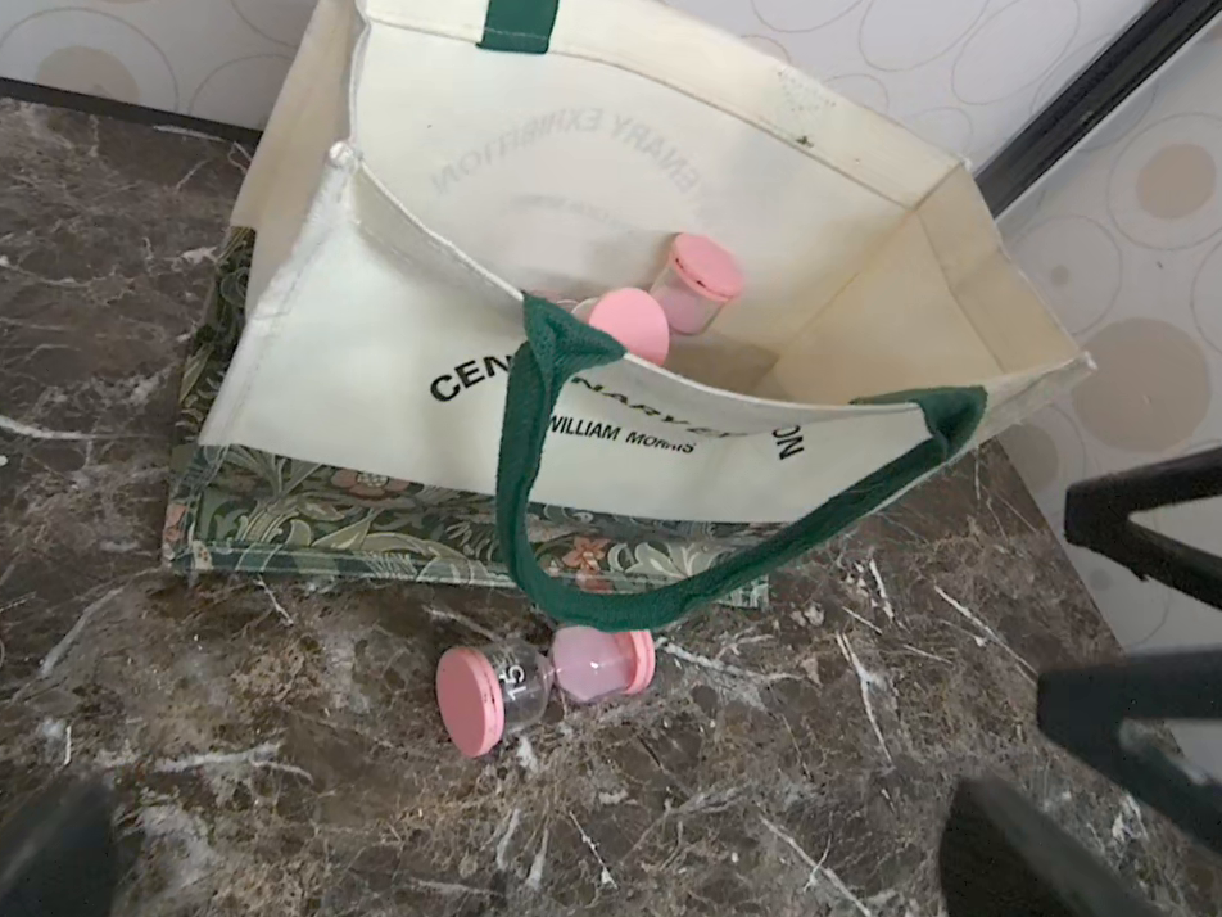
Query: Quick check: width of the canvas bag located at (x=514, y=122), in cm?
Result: Looks like 31.3 cm.
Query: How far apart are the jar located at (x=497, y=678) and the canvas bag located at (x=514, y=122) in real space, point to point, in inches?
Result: My estimate is 9.0 in.
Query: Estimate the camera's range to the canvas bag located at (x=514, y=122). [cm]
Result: It's about 39.5 cm away.
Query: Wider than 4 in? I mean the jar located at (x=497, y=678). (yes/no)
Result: No.
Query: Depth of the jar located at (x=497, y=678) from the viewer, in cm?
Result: Maybe 37.0 cm.
